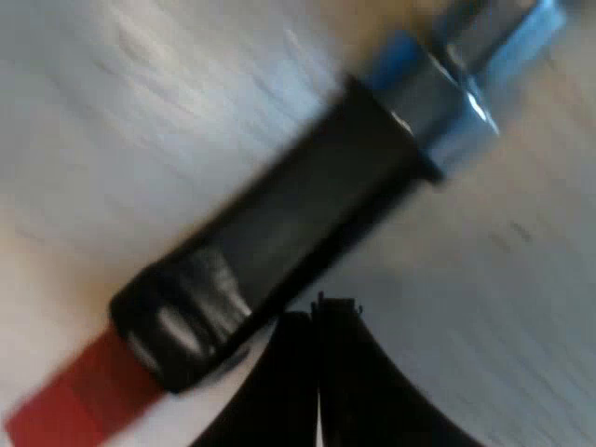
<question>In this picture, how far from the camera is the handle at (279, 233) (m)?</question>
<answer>Around 0.116 m.</answer>
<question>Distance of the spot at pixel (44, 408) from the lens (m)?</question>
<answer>Around 0.129 m.</answer>
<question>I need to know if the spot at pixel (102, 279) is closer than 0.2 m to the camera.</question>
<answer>Yes.</answer>
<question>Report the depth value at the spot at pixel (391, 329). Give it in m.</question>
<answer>Around 0.131 m.</answer>
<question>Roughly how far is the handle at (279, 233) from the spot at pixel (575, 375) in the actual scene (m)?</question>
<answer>Around 0.075 m.</answer>
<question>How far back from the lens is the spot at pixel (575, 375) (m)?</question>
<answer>Around 0.130 m.</answer>
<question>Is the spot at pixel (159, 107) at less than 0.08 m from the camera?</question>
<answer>No.</answer>
